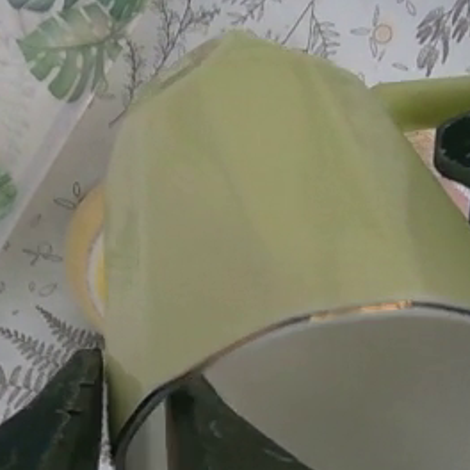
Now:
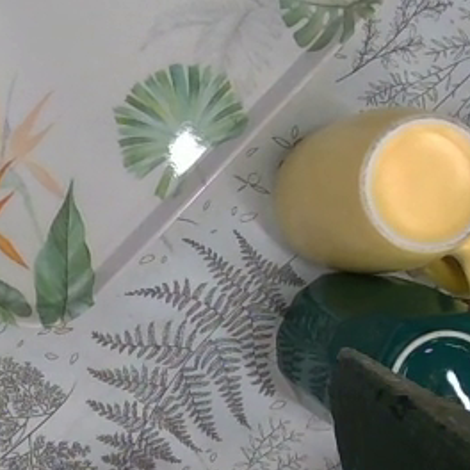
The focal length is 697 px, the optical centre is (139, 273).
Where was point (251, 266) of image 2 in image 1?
[64, 338]
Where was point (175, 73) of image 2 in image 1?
out of view
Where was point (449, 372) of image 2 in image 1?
out of view
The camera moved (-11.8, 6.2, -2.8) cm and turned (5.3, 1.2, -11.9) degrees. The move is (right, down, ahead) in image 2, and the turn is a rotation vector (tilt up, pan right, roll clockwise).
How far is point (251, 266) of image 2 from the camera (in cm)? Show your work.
In image 1: (64, 338)
Lens distortion: small
With the camera's turn undone = (64, 338) rotated by (-5.3, -1.2, 11.9) degrees = (30, 385)
Disparity in x = 30 - 251 = -221 px
Pixels from centre = 30 - 139 = -109 px
Depth = (focal length * move right - pixels from centre * move ahead) / disparity = (697 * (-11.8) - (-109) * (-2.8)) / (-221) = (-8224.6 - 305.2) / (-221) = -8529.8 / (-221) = 38.6 cm
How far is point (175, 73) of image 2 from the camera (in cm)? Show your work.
In image 1: out of view, so can't triangulate
Depth by eye: about 37.0 cm
